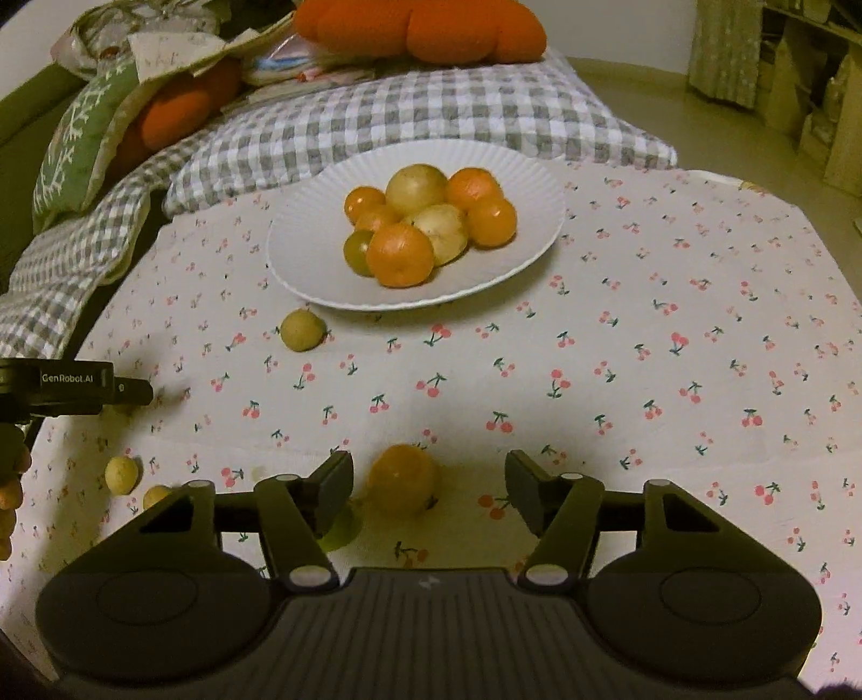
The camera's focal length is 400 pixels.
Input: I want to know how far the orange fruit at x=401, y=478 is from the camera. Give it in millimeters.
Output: 173 millimeters
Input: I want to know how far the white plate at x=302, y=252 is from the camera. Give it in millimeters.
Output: 267 millimeters
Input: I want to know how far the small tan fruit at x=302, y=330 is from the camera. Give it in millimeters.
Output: 247 millimeters
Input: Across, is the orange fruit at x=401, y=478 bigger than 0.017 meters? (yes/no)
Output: yes
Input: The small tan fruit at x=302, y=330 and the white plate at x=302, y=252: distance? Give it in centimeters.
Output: 6.1 centimeters
